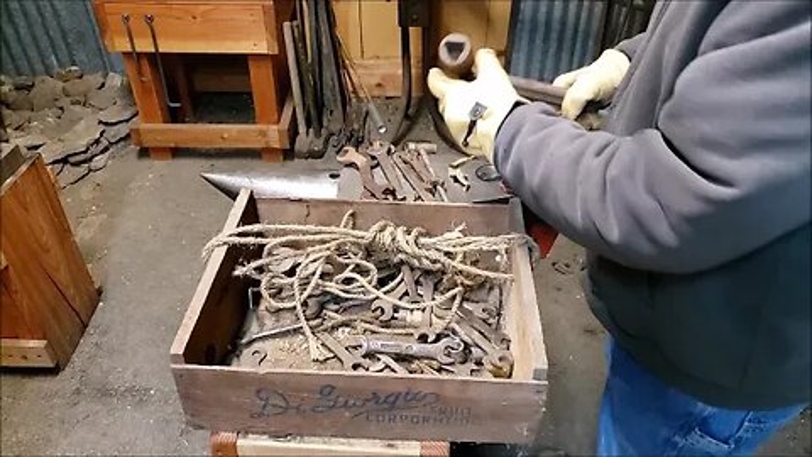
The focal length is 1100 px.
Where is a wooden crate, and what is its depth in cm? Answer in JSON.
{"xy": [340, 388], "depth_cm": 130.8}
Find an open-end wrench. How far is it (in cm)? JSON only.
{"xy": [415, 349], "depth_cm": 140.8}
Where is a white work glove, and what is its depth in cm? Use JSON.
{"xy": [472, 95], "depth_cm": 133.6}
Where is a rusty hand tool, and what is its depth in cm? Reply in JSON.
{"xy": [525, 87], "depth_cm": 150.4}
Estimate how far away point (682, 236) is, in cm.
107.4
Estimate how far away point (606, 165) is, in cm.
112.6
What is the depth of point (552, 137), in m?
1.196
